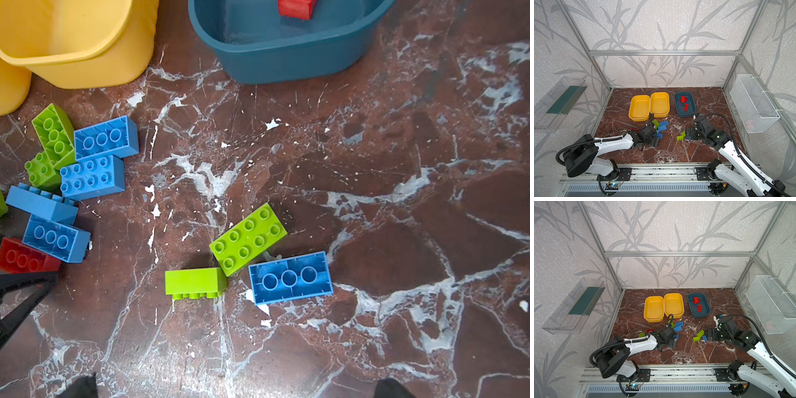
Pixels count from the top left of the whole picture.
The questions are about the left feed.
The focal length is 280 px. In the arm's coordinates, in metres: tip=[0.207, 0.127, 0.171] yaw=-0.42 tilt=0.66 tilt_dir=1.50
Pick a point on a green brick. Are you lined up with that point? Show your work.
Green brick: at (249, 239)
Where the gripper would land, going straight down: (274, 317)
Error right in the picture: about -0.019 m
Error up in the picture: about 0.065 m
Picture right, in the arm's axes = (cos(yaw), sin(yaw)) = (cos(-0.42), sin(-0.42)) = (0.913, -0.408)
Picture up, in the arm's axes = (-sin(yaw), cos(yaw)) = (0.408, 0.913)
Move = error right * picture right + error up * picture up = -0.019 * (0.913, -0.408) + 0.065 * (0.408, 0.913) = (0.009, 0.067) m
Goal = tip + move = (0.207, 0.127) + (0.009, 0.067) = (0.216, 0.194) m
Length of the move = sqrt(0.009^2 + 0.067^2) = 0.068 m
Lined up (within 0.02 m)? 0.068 >= 0.02, so no
